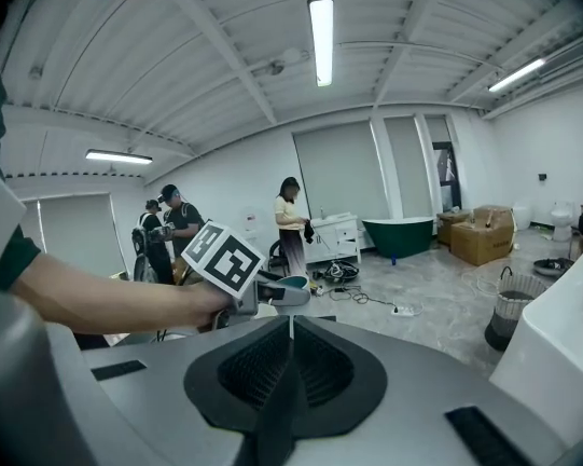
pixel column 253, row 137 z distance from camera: 116.1 inches.
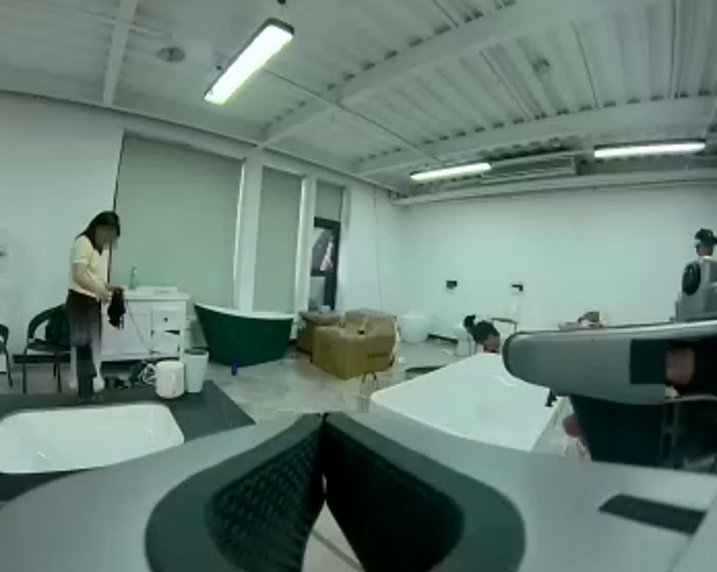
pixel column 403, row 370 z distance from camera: 145.9 inches.
